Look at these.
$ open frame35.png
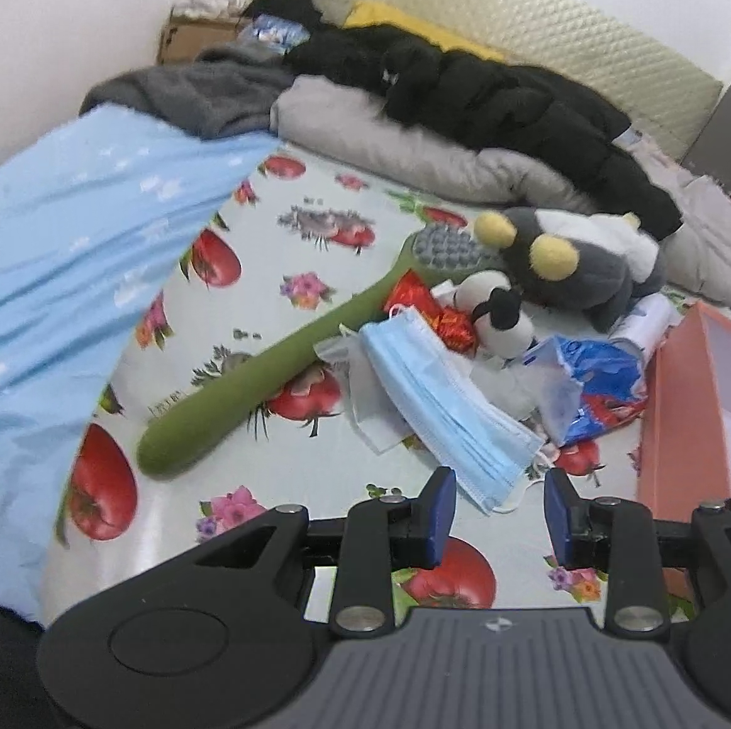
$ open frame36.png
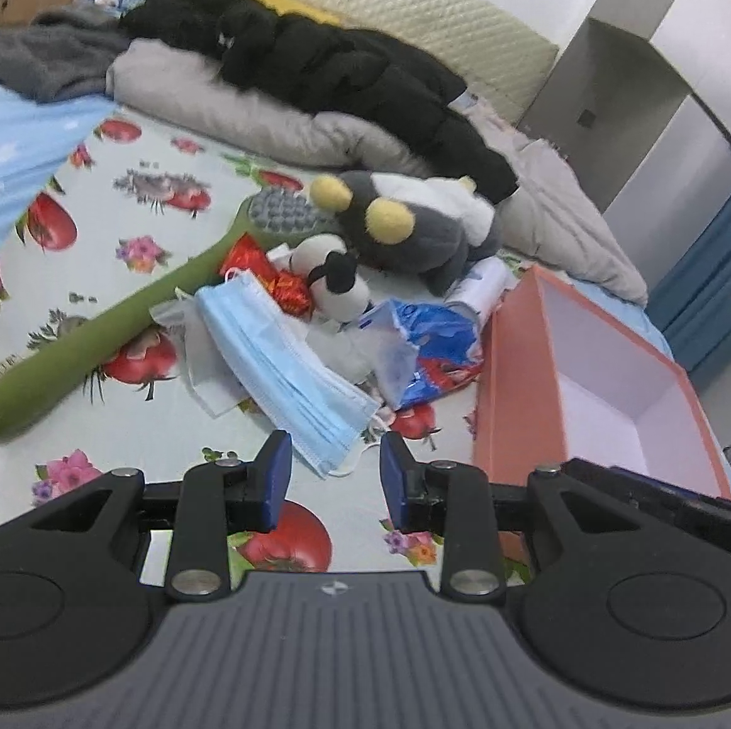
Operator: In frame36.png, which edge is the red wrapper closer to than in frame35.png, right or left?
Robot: left
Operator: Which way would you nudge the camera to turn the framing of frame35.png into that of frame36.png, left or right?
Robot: right
